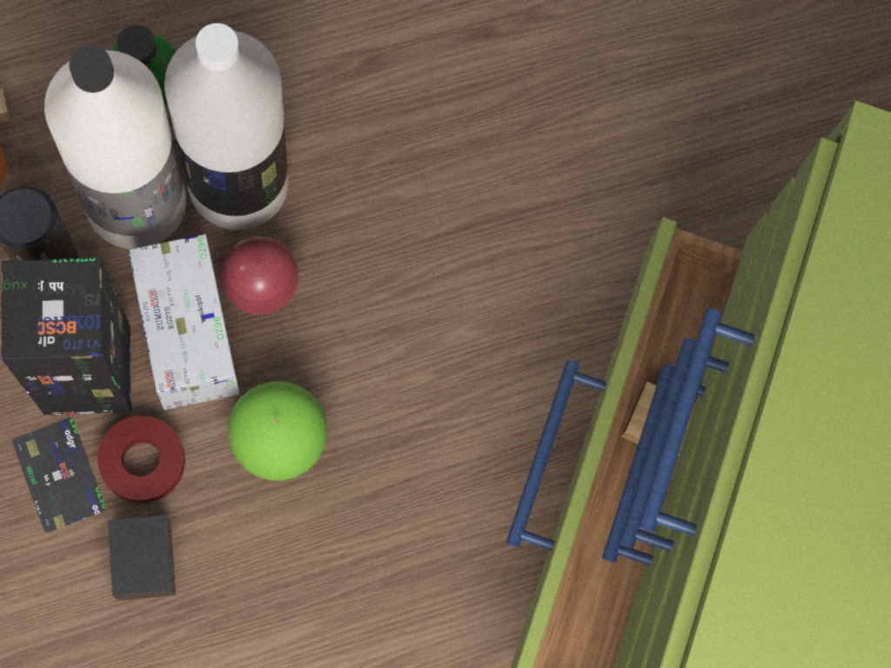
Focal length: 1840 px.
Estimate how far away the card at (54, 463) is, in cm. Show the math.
Real span ≈ 8.5 cm
Edge pixels: (41, 428), (76, 521)
Span in pixels = √((76 − 41)² + (521 − 428)²) = 99 px
Depth = focal length × real span / span in pixels = 1840 × 8.5 / 99 = 158.0 cm
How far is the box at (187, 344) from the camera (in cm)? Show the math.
Real span ≈ 13.8 cm
Edge pixels: (166, 242), (200, 402)
Span in pixels = √((200 − 166)² + (402 − 242)²) = 164 px
Depth = focal length × real span / span in pixels = 1840 × 13.8 / 164 = 154.8 cm
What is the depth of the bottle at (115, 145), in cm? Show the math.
Real span ≈ 8.4 cm
Edge pixels: (63, 159), (170, 132)
Span in pixels = √((170 − 63)² + (159 − 132)²) = 110 px
Depth = focal length × real span / span in pixels = 1840 × 8.4 / 110 = 140.5 cm
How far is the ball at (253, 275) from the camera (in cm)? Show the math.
Real span ≈ 6.5 cm
Edge pixels: (220, 275), (298, 275)
Span in pixels = 298 − 220 = 78 px
Depth = focal length × real span / span in pixels = 1840 × 6.5 / 78 = 153.3 cm
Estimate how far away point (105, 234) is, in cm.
157.3
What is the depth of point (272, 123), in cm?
140.7
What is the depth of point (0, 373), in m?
1.563
